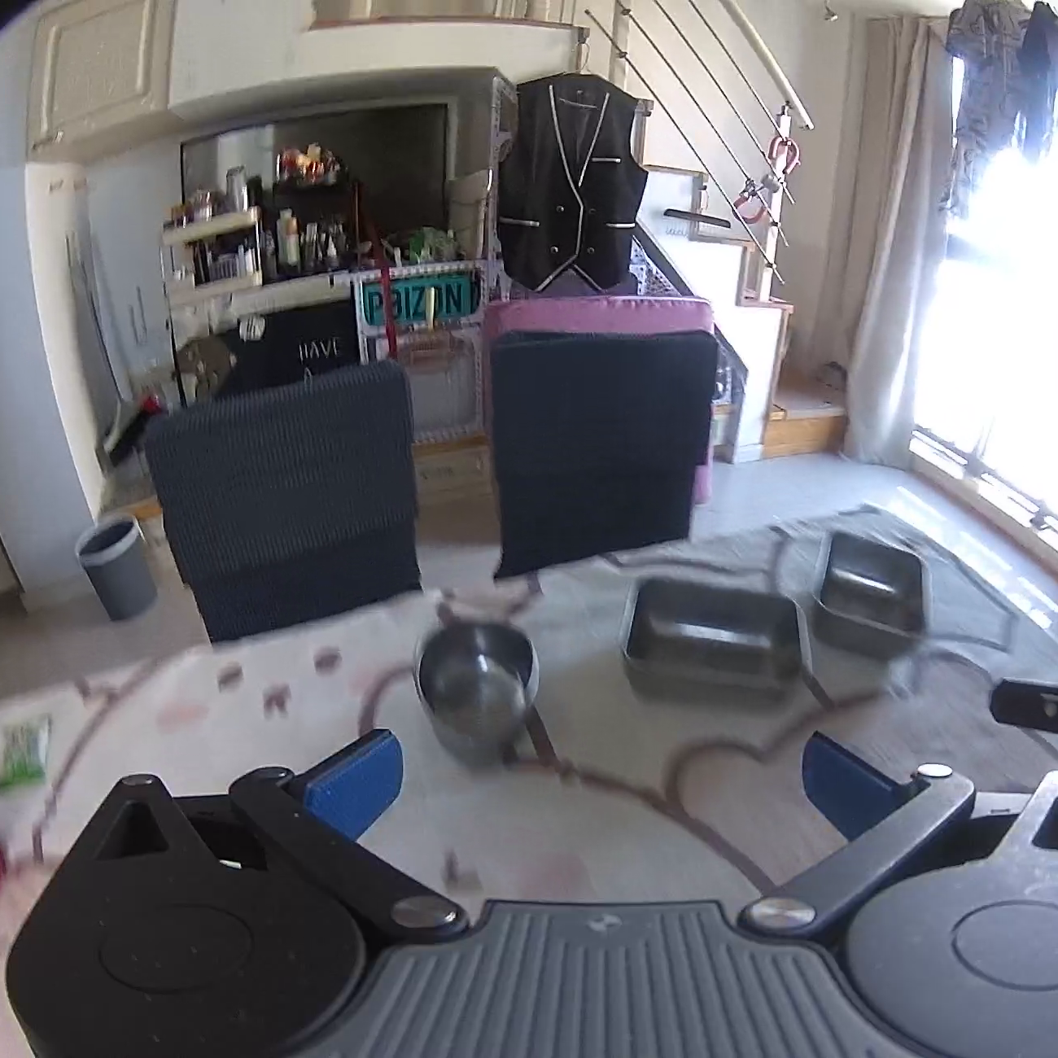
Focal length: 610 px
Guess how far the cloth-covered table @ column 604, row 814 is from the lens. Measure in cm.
Around 36.8 centimeters

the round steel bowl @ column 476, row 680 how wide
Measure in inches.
Around 3.2 inches

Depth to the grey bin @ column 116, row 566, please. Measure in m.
Around 1.406 meters

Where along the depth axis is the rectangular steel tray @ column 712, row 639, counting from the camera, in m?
Around 0.498 meters

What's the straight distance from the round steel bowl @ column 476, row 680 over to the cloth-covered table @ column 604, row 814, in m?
Around 0.140 meters

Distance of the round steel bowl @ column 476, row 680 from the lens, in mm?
Around 439 millimeters

